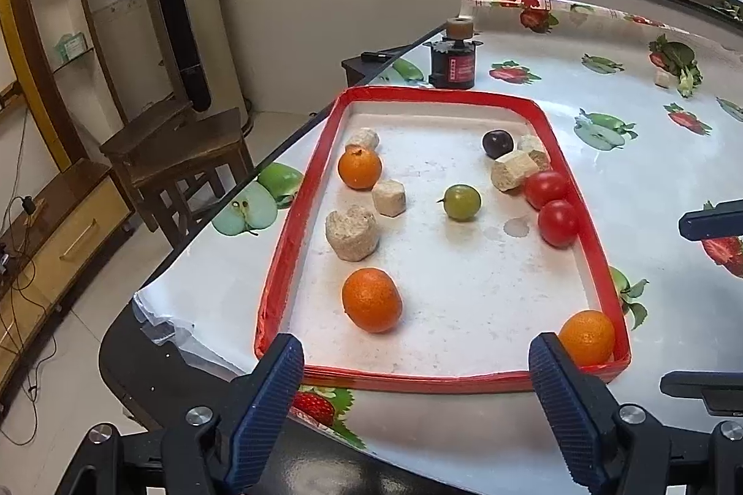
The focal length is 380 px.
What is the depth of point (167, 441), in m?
0.06
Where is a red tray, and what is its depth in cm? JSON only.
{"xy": [292, 239], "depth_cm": 24.2}
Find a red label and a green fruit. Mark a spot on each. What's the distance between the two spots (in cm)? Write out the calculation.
Red label: at (459, 65), depth ≈ 43.0 cm
Green fruit: at (463, 200), depth ≈ 27.0 cm
Offset across the image ≈ 18.8 cm
Depth offset = 43.0 - 27.0 = 16.0 cm
Total distance = √(offset across the image² + depth offset²) = √(18.8² + 16.0²) = 24.7 cm
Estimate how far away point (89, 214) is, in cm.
113.8
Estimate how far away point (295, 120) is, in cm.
197.3
